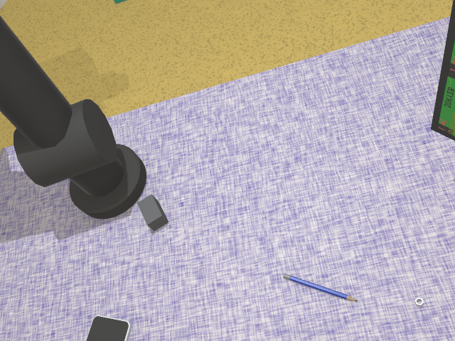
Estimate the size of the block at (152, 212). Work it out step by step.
True size ≈ 5.6 cm
Endpoints: (145, 198), (159, 226)
Size in pixels = √((159 - 145)² + (226 - 198)²) = 31 px
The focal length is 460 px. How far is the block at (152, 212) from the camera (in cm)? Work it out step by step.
Distance from the camera = focal length × true size / size in pixels = 460 × 5.6 / 31 = 83.1 cm
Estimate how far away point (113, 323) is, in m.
0.731
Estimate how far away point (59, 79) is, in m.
2.488
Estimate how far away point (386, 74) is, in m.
0.823
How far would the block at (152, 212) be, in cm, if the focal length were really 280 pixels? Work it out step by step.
Distance from the camera = focal length × true size / size in pixels = 280 × 5.6 / 31 = 50.6 cm
